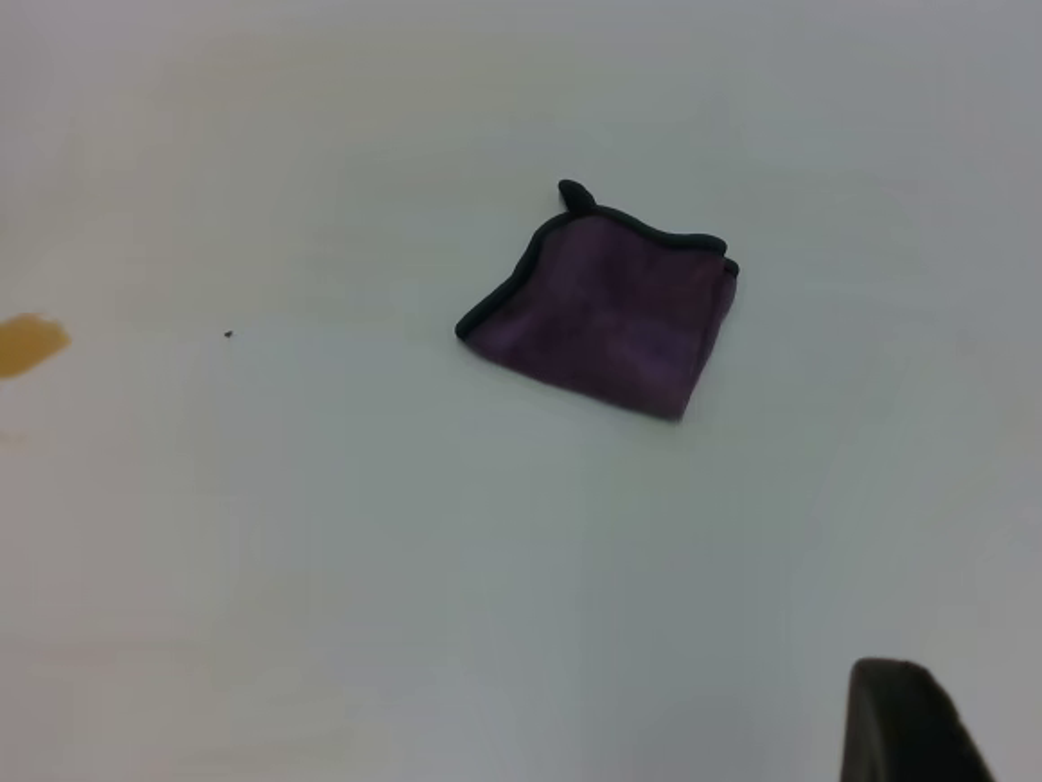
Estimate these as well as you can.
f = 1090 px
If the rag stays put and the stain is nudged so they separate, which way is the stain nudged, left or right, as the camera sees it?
left
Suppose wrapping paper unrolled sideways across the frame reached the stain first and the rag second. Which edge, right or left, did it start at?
left
